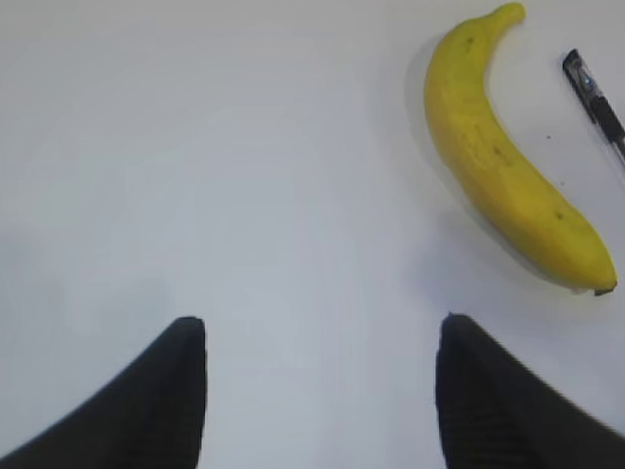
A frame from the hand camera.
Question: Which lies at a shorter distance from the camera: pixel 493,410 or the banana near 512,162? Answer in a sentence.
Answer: Pixel 493,410 is nearer.

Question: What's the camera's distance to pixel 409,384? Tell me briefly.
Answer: About 34.7 cm.

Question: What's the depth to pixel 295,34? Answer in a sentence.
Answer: It's about 42.1 cm away.

